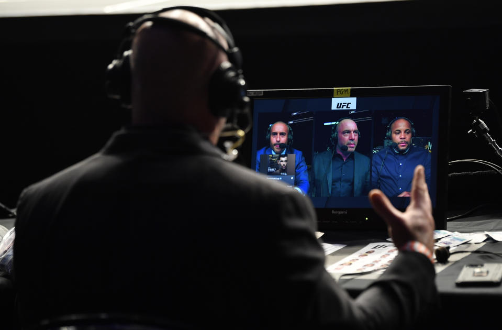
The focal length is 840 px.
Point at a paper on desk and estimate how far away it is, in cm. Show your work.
Pixel: (366, 259)
Opposite edges: (327, 271), (397, 249)
Size in the image = √((397 - 327)² + (271 - 249)²) = 73 px
Real size ≈ 15.6 cm
Depth = focal length · real size / size in the image = 840 · 15.6 / 73 = 179.5 cm
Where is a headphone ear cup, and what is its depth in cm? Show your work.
Pixel: (227, 91)
Opposite edges: (226, 62), (227, 117)
Size in the image = √((227 - 226)² + (117 - 62)²) = 55 px
Real size ≈ 8.8 cm
Depth = focal length · real size / size in the image = 840 · 8.8 / 55 = 134.4 cm
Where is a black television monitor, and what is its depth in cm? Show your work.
Pixel: (349, 156)
Opposite edges: (252, 140), (447, 153)
Size in the image = √((447 - 252)² + (153 - 140)²) = 195 px
Real size ≈ 48.5 cm
Depth = focal length · real size / size in the image = 840 · 48.5 / 195 = 208.9 cm
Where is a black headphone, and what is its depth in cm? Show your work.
Pixel: (219, 81)
Opposite edges: (119, 51), (243, 76)
Size in the image = √((243 - 119)² + (76 - 51)²) = 126 px
Real size ≈ 21.2 cm
Depth = focal length · real size / size in the image = 840 · 21.2 / 126 = 141.3 cm
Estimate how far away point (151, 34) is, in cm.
130.7
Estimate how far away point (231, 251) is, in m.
1.175
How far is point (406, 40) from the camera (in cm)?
264.8
